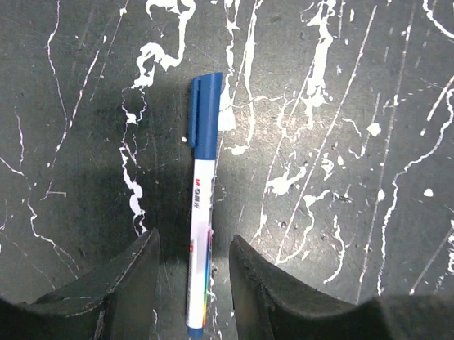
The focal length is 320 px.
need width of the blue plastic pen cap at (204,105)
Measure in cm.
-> 1.4cm
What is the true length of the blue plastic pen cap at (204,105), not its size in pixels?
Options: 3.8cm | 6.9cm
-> 3.8cm
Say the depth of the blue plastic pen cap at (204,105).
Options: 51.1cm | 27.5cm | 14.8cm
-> 14.8cm
